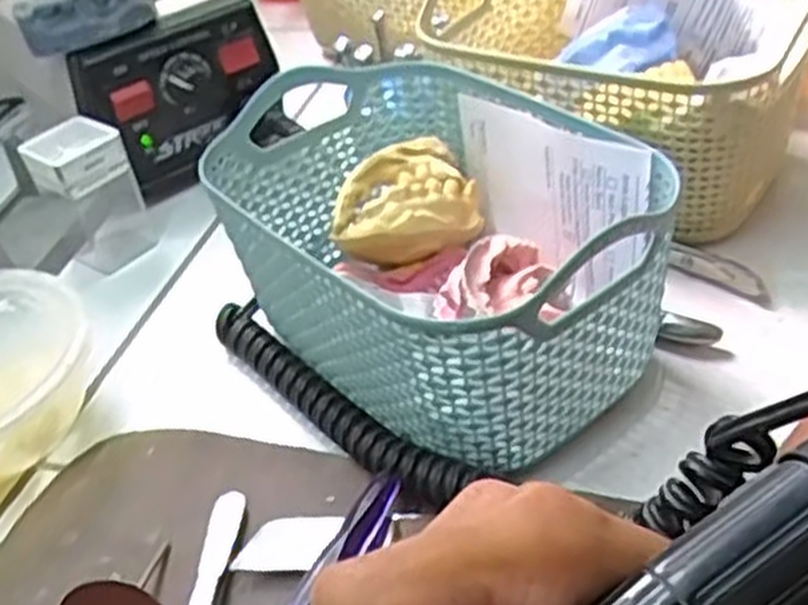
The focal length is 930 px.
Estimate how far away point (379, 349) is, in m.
0.317
